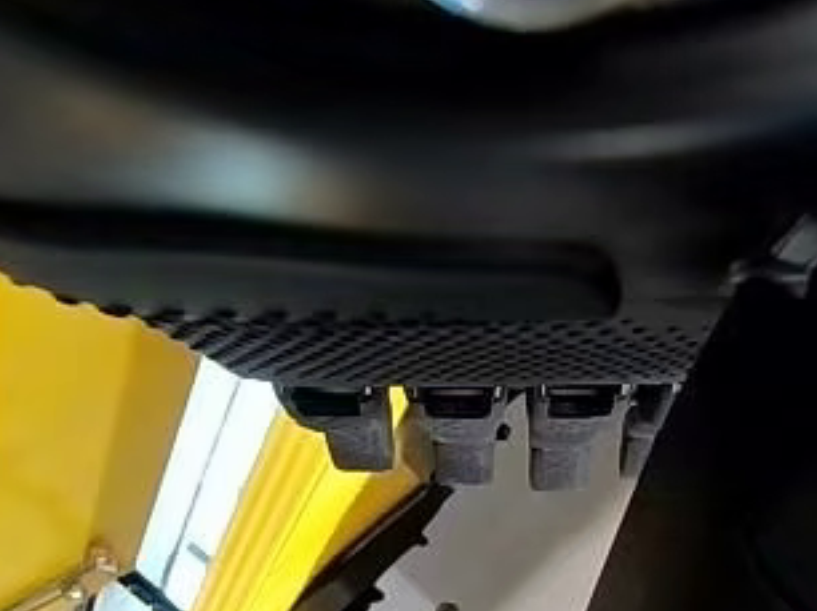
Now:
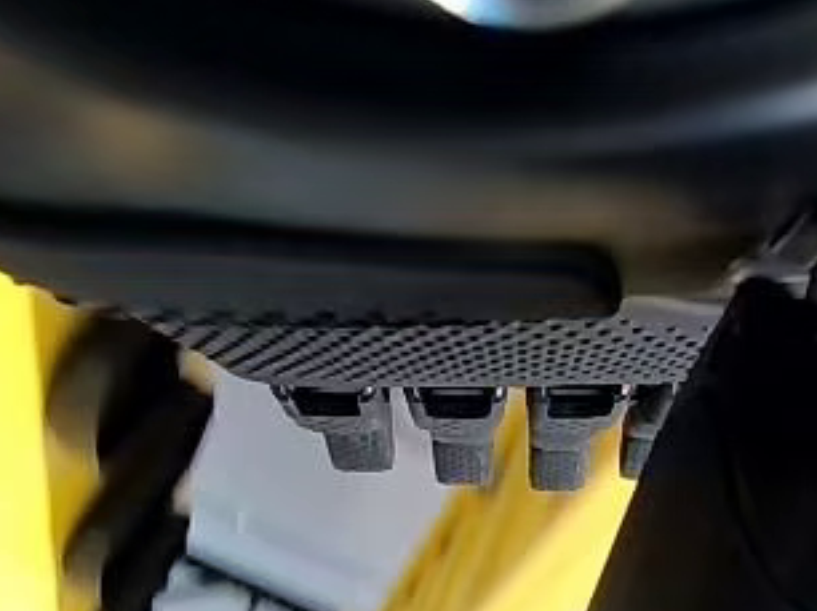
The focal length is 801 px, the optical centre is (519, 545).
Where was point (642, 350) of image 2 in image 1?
on the gripper
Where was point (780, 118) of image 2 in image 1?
on the gripper
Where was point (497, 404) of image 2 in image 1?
on the gripper
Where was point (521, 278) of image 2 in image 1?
on the gripper
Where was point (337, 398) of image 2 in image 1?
on the gripper
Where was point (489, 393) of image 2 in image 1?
on the gripper
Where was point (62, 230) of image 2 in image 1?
on the gripper
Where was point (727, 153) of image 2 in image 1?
on the gripper
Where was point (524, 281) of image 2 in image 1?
on the gripper
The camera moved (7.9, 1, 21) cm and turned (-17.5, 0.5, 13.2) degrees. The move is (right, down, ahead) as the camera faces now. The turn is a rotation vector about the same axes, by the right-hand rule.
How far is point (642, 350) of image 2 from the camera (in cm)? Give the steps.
In image 1: it moves with the camera, so can't triangulate
Estimated depth: about 8.7 cm
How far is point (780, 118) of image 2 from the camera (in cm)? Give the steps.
In image 1: it moves with the camera, so can't triangulate
Estimated depth: about 4.1 cm
